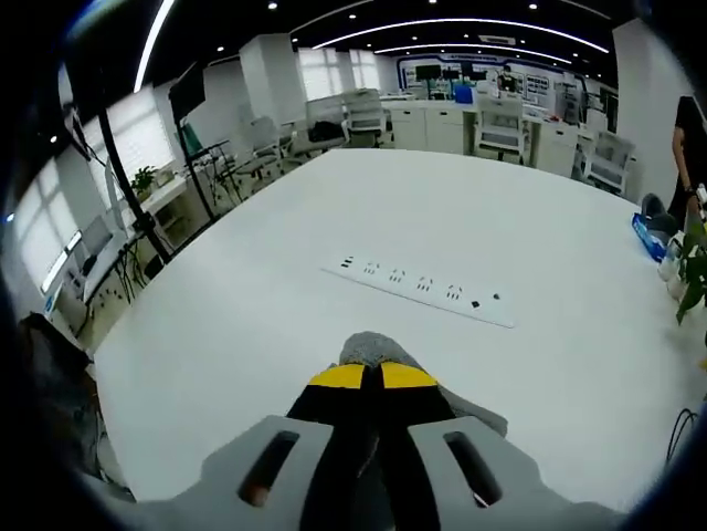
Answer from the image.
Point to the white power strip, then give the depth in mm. (425, 291), 302 millimeters
